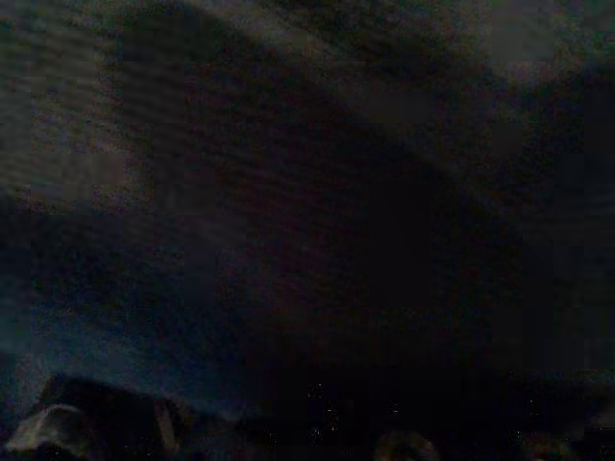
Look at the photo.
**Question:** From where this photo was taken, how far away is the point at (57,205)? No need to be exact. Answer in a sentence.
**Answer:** The distance from the camera to the point at (57,205) is 57 millimetres.

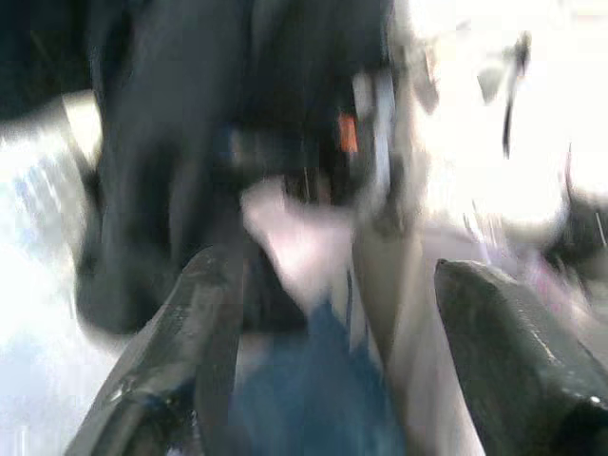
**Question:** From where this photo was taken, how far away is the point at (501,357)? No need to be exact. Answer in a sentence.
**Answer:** The distance from the camera to the point at (501,357) is 67 millimetres.

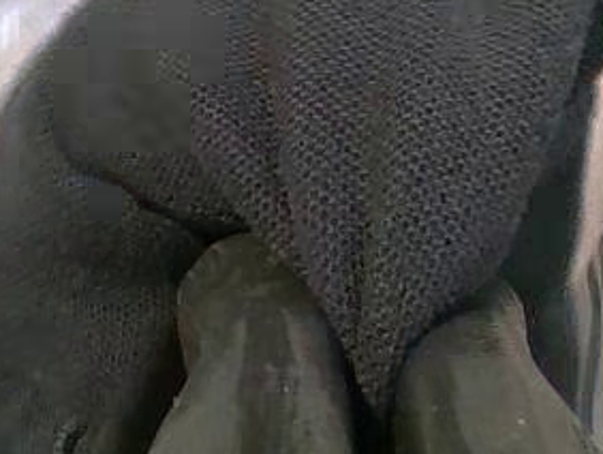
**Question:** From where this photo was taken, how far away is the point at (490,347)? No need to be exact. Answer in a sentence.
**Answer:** The distance from the camera to the point at (490,347) is 71 millimetres.

